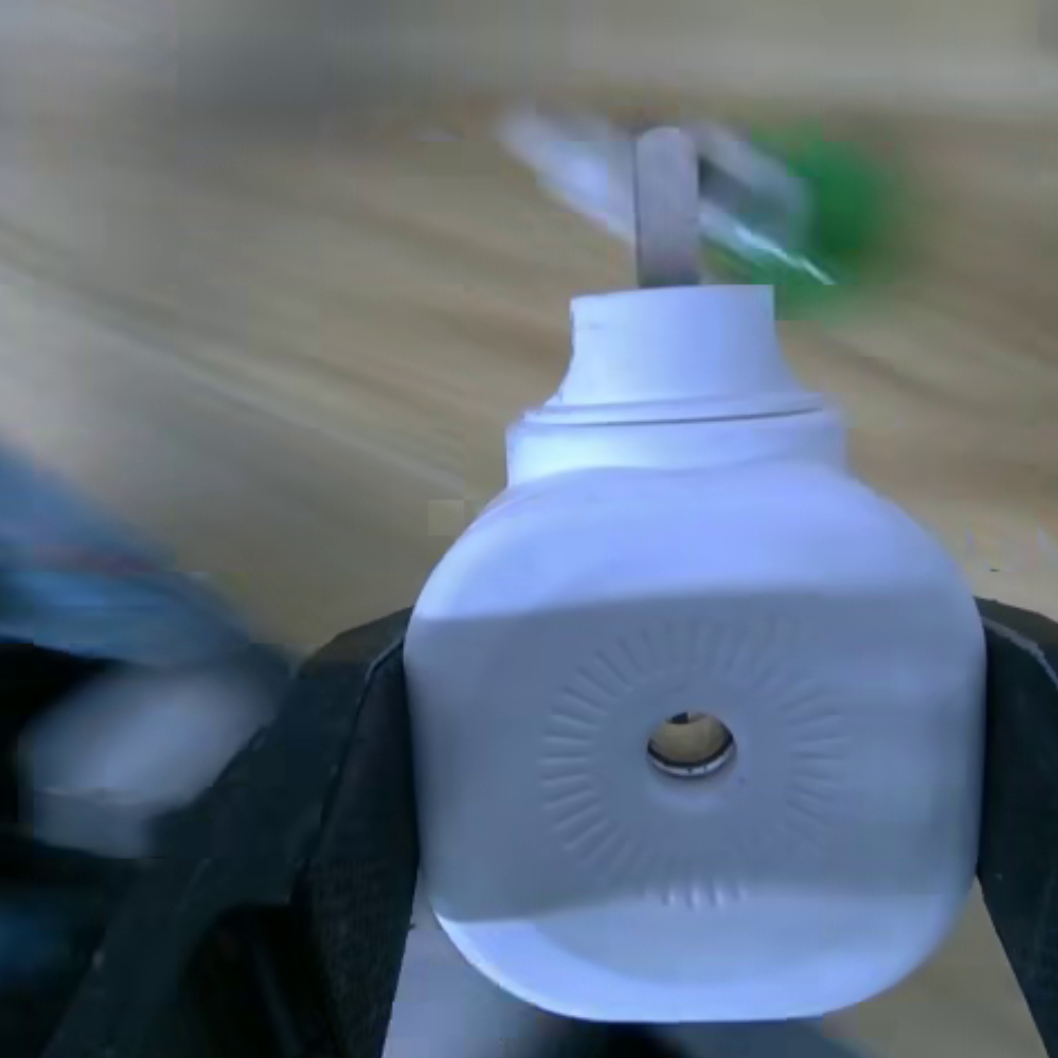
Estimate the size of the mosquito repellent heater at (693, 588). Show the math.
Actual span ~ 8.6 cm
Edge pixels: (693, 216), (693, 1021)
Apparent span = 1021 - 216 = 805 px
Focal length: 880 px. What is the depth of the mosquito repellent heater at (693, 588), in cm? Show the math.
Distance = focal length * actual span / apparent span = 880 * 8.6 / 805 = 9.4 cm
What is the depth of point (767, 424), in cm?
8.3
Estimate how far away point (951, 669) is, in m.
0.080
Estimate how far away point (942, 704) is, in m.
0.080
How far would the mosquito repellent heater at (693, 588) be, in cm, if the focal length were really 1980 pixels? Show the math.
Distance = focal length * actual span / apparent span = 1980 * 8.6 / 805 = 21.2 cm
